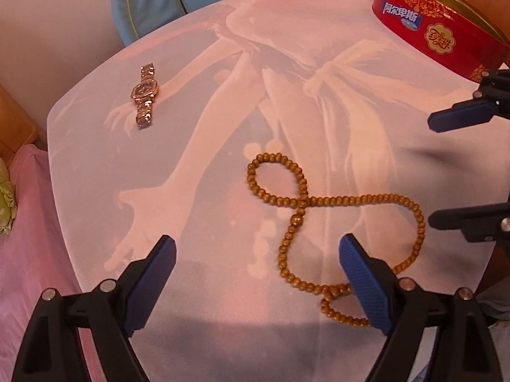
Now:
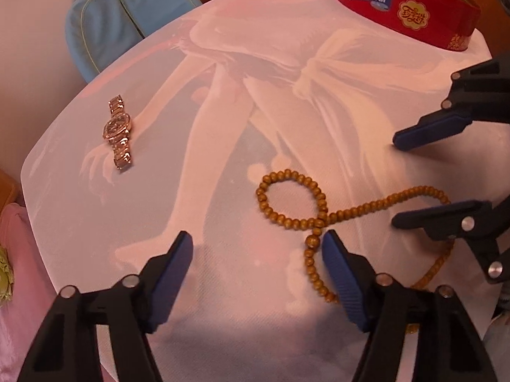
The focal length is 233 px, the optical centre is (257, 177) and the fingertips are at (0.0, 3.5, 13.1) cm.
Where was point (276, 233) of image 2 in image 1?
[254, 203]
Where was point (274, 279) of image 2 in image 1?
[244, 240]
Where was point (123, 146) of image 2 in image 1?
[146, 107]
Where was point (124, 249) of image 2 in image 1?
[127, 192]
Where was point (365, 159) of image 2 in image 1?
[350, 159]
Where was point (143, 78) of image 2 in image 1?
[177, 52]
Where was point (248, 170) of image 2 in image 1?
[245, 147]
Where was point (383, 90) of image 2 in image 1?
[388, 103]
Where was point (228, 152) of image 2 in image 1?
[232, 129]
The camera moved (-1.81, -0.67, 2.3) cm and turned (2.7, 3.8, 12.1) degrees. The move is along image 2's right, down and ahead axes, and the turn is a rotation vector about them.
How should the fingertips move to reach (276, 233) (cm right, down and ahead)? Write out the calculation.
In image 1: (254, 203)
Lens distortion: small
With the camera's turn undone = (254, 203) rotated by (-2.7, -3.8, -12.1) degrees = (245, 216)
Parallax in x = 245 - 276 = -31 px
Pixels from centre = 245 - 257 = -12 px
Depth = (focal length * move right - pixels from centre * move ahead) / parallax = (233 * (-1.81) - (-12) * 2.3) / (-31) = (-421.73 - (-27.6)) / (-31) = -394.13 / (-31) = 12.7 cm
Right of the camera: about 1.1 cm
Down from the camera: about 3.2 cm
Offset = (right, down, depth) - fingertips = (1.1, 3.2, 12.7) - (0.0, 3.5, 13.1) = (1.1, -0.3, -0.4) cm
Between the fingers? yes
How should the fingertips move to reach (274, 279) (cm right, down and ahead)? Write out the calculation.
In image 1: (244, 240)
Lens distortion: small
With the camera's turn undone = (244, 240) rotated by (-2.7, -3.8, -12.1) degrees = (243, 255)
Parallax in x = 243 - 274 = -31 px
Pixels from centre = 243 - 257 = -14 px
Depth = (focal length * move right - pixels from centre * move ahead) / parallax = (233 * (-1.81) - (-14) * 2.3) / (-31) = (-421.73 - (-32.2)) / (-31) = -389.53 / (-31) = 12.6 cm
Right of the camera: about 1.0 cm
Down from the camera: about 6.0 cm
Offset = (right, down, depth) - fingertips = (1.0, 6.0, 12.6) - (0.0, 3.5, 13.1) = (1.0, 2.5, -0.5) cm
Between the fingers? no
